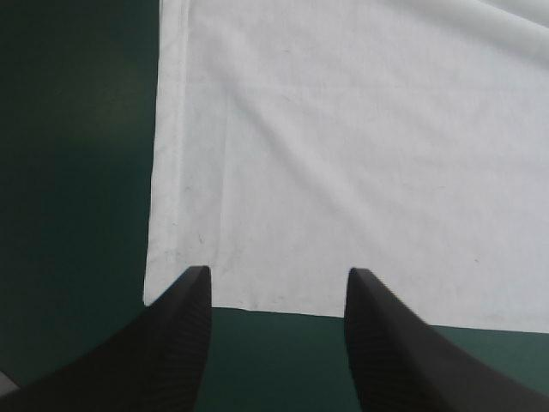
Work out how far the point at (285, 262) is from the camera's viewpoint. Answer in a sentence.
The point at (285, 262) lies at roughly 302 millimeters from the camera.

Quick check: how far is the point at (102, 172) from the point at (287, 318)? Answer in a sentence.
The 3D distance between the point at (102, 172) and the point at (287, 318) comes to 174 millimeters.

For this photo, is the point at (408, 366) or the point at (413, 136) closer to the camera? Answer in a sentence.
Of the point at (408, 366) and the point at (413, 136), the shallower in depth is the point at (408, 366).

